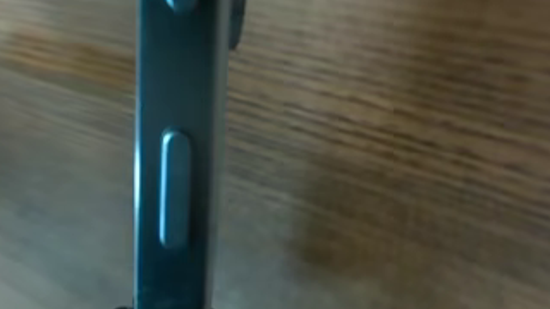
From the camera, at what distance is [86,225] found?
0.621ft

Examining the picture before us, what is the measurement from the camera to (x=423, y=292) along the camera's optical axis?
148mm

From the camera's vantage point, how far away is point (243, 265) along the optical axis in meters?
0.167

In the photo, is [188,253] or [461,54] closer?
[188,253]

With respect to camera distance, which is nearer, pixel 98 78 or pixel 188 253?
pixel 188 253

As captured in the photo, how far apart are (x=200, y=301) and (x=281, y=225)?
9.5 cm

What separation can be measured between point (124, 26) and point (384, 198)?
0.305 ft

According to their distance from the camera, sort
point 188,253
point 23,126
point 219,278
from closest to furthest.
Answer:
point 188,253 < point 219,278 < point 23,126

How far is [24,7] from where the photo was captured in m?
0.187

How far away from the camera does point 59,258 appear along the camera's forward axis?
0.197 meters

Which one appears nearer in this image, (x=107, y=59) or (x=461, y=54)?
(x=461, y=54)

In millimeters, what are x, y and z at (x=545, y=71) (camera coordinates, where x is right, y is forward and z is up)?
(57, 131, 18)

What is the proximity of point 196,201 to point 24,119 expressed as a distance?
0.517 feet

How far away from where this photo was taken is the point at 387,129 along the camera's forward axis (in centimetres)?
14.5

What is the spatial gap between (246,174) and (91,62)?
66 millimetres

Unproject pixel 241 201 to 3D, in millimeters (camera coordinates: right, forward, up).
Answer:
(-10, 164, -14)

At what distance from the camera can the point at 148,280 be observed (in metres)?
0.064

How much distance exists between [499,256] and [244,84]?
0.075 meters

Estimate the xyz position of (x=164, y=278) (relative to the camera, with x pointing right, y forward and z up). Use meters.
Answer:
(-0.013, 0.064, -0.014)

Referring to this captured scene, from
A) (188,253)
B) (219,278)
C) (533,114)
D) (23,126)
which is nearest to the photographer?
(188,253)

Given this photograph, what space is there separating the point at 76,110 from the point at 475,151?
0.402 feet

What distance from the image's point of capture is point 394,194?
147mm

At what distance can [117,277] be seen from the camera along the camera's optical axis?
187 mm
